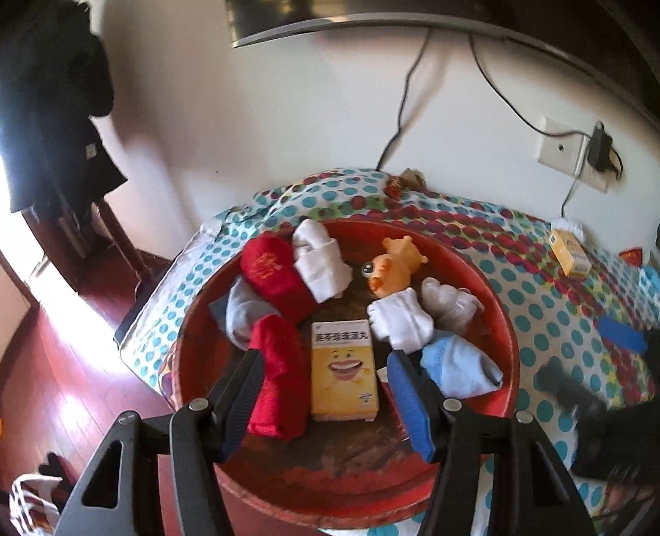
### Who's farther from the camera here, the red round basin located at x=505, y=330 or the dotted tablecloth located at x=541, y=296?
dotted tablecloth

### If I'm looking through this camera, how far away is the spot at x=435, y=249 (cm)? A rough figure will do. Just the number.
29

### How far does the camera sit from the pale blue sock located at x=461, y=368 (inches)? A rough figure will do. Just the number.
7

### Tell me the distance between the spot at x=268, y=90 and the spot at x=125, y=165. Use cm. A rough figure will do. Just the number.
83

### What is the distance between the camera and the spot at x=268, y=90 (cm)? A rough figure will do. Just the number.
43

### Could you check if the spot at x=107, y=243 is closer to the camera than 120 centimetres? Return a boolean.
false

